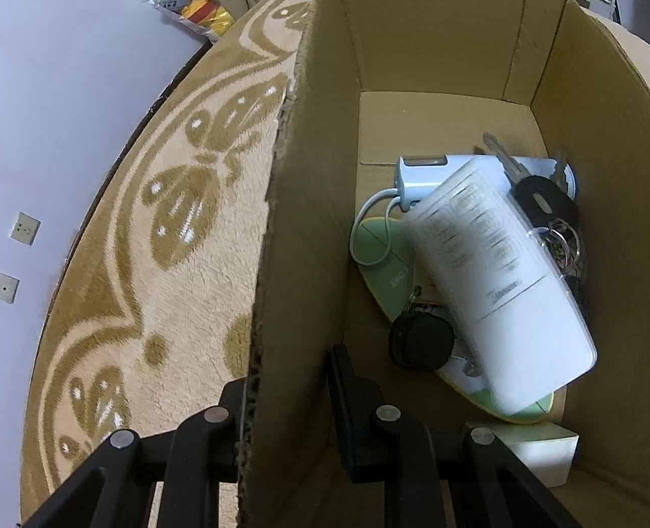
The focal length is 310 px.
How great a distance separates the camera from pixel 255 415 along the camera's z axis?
0.062 m

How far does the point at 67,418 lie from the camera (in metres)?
0.200

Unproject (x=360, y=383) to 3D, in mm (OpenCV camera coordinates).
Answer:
(12, 37, 93)

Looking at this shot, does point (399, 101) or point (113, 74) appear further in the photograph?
point (113, 74)

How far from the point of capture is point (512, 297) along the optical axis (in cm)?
11.5

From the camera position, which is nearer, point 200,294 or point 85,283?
point 200,294

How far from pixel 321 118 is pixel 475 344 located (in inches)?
4.29

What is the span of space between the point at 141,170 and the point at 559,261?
1.133 feet

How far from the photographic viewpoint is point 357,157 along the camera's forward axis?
187 mm

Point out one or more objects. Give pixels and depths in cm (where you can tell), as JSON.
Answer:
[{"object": "white Midea remote", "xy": [500, 278], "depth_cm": 11.8}, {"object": "open cardboard box", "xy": [430, 51], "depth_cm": 15.8}, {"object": "pale blue charger", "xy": [424, 172], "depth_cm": 15.0}, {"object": "small cream box", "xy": [545, 452]}]

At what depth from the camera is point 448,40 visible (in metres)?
0.146

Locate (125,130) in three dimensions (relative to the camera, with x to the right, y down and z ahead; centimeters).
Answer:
(-67.5, -47.3, 84.4)

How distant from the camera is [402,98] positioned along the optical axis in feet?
0.649

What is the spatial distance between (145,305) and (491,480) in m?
0.241

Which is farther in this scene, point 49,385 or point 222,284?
point 49,385

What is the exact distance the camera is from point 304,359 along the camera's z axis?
0.094 meters

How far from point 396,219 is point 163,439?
0.146m

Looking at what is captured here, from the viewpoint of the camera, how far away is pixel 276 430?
7.3cm
